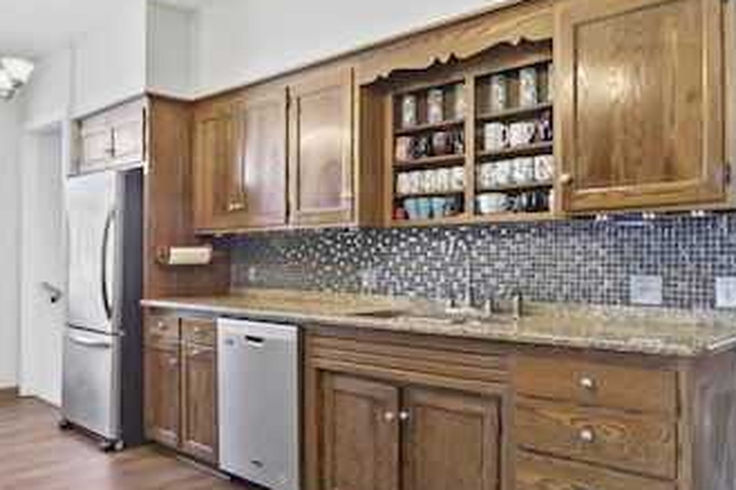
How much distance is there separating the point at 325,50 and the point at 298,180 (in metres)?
0.69

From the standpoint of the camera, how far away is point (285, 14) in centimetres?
388

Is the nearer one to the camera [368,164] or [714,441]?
[714,441]

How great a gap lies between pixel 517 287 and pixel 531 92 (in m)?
0.84

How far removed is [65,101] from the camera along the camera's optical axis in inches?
198

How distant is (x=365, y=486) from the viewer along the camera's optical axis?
295 cm

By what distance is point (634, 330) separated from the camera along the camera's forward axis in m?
2.57

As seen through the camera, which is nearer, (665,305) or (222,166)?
(665,305)

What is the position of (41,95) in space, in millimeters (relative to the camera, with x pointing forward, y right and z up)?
(5402, -2592, 1187)

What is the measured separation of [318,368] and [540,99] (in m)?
1.50

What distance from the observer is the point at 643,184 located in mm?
2489

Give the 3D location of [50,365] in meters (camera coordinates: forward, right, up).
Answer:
(5.60, -2.60, -0.99)

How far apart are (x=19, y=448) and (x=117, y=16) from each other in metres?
2.81

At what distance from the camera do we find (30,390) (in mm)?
5596

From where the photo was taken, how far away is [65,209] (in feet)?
15.5

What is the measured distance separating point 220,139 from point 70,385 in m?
1.93

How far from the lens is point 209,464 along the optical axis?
3.75 m

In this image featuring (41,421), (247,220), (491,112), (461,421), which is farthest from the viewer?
(41,421)

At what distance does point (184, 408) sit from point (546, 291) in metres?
2.08

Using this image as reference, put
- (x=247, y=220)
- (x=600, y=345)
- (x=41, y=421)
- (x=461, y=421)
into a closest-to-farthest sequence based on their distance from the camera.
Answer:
(x=600, y=345), (x=461, y=421), (x=247, y=220), (x=41, y=421)

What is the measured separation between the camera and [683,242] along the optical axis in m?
2.71

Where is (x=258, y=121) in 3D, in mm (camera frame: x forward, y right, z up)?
(4004, -636, 707)

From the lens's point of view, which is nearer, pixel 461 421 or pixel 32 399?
pixel 461 421
